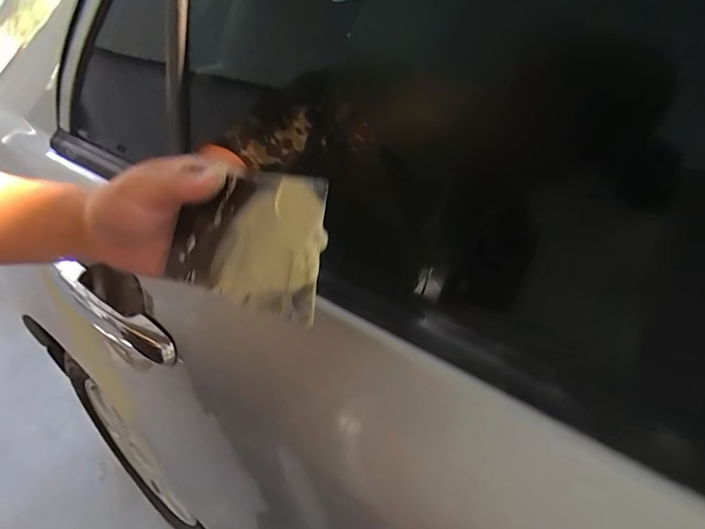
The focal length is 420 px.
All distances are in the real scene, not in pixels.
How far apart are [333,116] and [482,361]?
377 mm

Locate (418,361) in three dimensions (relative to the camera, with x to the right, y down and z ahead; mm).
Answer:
(42, 63, 278)

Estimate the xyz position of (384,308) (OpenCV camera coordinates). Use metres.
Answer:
(0.022, 0.029, 0.289)

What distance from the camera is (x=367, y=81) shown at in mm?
428

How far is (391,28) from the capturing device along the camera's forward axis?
0.319 m

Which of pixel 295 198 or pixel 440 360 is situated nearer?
pixel 295 198

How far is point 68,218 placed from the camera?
0.283m

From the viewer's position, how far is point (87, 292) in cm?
42.1

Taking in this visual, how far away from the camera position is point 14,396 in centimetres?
143.2

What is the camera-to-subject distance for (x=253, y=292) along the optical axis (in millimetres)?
244

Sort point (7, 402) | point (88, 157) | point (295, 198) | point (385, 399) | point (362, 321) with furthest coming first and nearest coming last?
point (7, 402) > point (88, 157) > point (385, 399) > point (362, 321) > point (295, 198)

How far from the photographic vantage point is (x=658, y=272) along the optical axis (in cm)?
73.5

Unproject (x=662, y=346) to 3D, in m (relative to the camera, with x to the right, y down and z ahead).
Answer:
(0.568, 0.151, 0.801)

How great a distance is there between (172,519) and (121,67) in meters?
1.075

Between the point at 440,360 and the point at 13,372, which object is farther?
the point at 13,372

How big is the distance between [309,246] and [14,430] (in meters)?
1.632

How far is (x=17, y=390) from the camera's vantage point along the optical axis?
1452mm

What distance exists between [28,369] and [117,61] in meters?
1.202

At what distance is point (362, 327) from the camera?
0.962 feet

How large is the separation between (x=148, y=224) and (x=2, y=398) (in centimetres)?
164.0

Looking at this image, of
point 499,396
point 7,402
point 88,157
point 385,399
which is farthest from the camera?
point 7,402

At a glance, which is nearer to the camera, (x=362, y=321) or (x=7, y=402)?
(x=362, y=321)

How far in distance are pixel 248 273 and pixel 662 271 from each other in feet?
2.547
